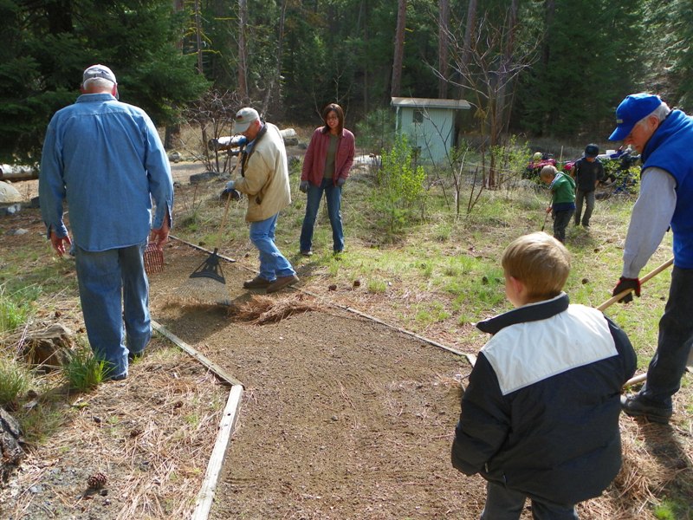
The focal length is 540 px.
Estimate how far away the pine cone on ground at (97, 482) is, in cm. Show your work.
Opposite edges: (87, 481), (107, 481)
Actual size ≈ 10.0 cm
Apparent size = 107 − 87 = 20 px
Distance = focal length × actual size ÷ apparent size = 540 × 10.0 ÷ 20 = 270.0 cm
